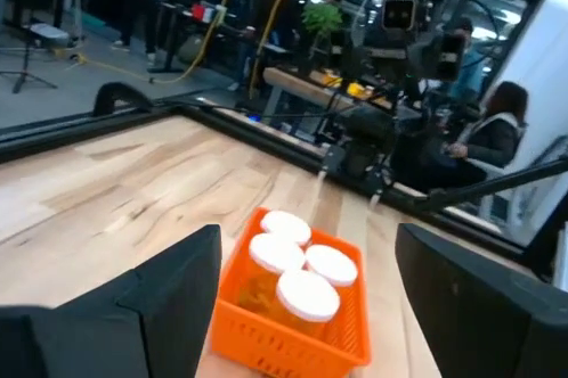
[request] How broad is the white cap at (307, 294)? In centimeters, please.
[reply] 4.4 cm wide.
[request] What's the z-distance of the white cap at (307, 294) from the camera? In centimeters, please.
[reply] I'd say 25.5 cm.
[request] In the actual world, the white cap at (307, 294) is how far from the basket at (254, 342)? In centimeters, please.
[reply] Straight line: 4.7 cm.
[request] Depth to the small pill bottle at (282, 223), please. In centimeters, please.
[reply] Estimated at 33.2 cm.
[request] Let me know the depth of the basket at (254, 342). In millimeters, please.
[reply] About 245 mm.
